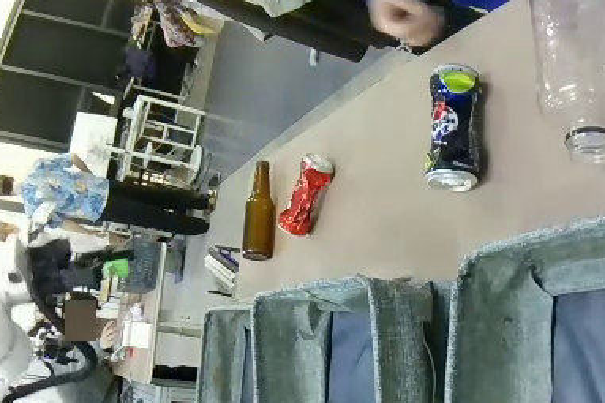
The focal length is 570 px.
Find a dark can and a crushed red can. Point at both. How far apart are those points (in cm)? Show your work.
Dark can: at (452, 161), depth ~ 55.6 cm
Crushed red can: at (315, 169), depth ~ 85.8 cm
Gap across the image ~ 16.6 cm
Depth gap = 85.8 - 55.6 = 30.2 cm
Straight-line distance = sqrt(gap across the image**2 + depth gap**2) = sqrt(16.6**2 + 30.2**2) = 34.5 cm
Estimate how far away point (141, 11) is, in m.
5.99
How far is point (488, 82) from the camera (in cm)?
59.0
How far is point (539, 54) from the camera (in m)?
0.44
